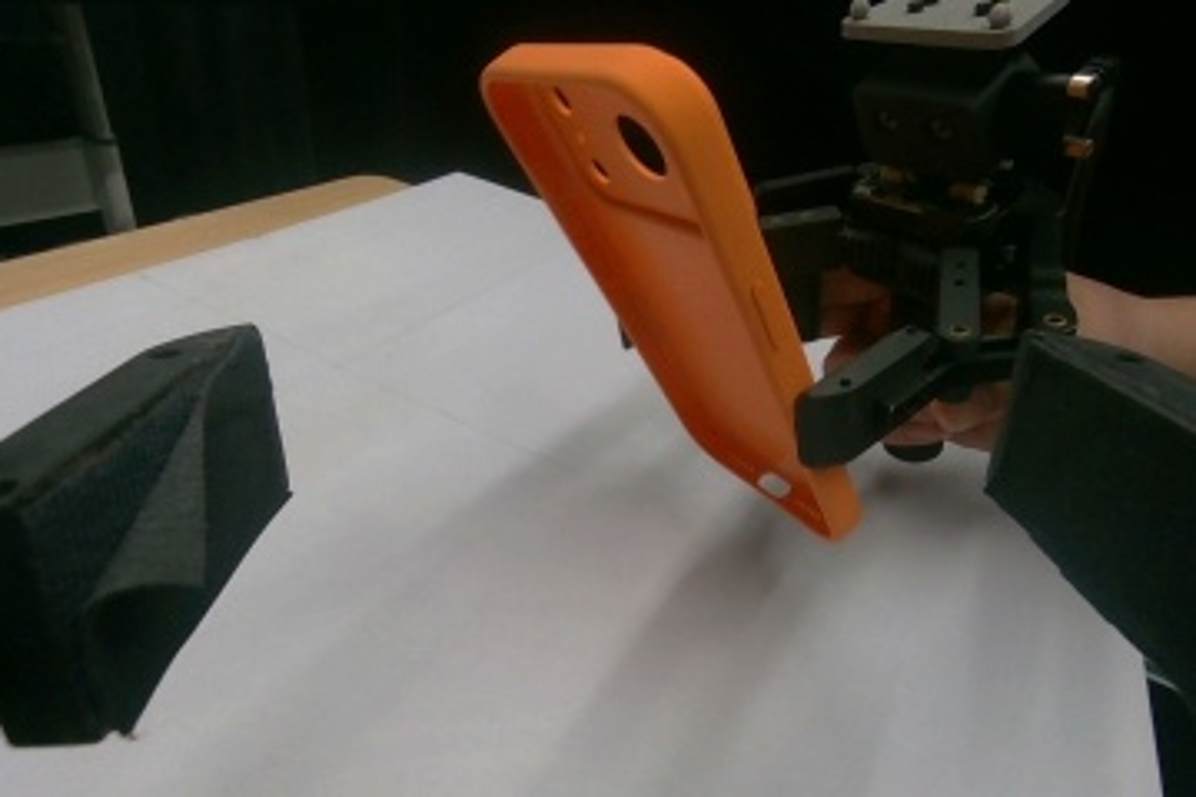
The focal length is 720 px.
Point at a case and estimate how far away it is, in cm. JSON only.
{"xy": [682, 264], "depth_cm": 17.9}
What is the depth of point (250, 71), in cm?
205.0
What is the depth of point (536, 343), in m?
0.39
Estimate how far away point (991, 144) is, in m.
0.20
